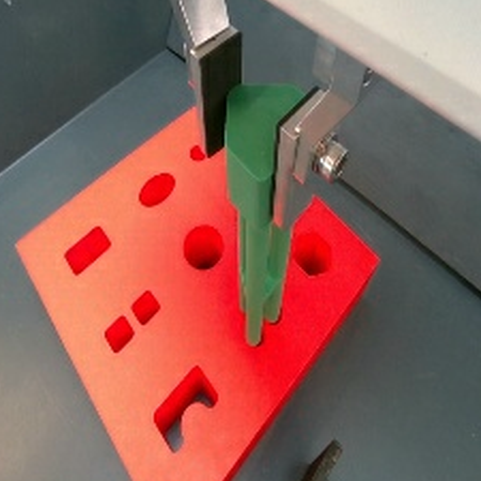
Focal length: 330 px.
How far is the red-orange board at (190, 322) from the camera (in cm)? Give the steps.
True size: about 24.0 cm
Edges: (48, 219), (290, 395)
Apparent size = sqrt((290 - 48)^2 + (395 - 219)^2) = 299 px
Distance from the camera = focal length * true size / apparent size = 330 * 24.0 / 299 = 26.5 cm
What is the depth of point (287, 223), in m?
0.144
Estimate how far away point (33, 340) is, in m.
0.304
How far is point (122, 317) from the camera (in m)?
0.264
